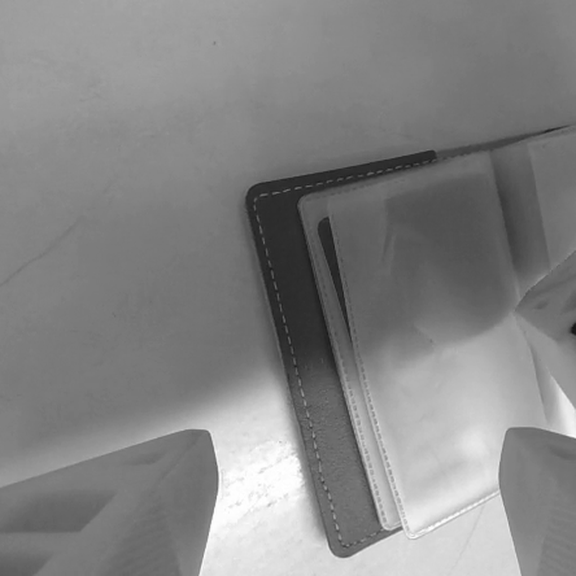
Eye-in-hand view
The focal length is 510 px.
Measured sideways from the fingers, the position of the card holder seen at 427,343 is 2.1 cm to the right.
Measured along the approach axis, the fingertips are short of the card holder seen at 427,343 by 5.6 cm.
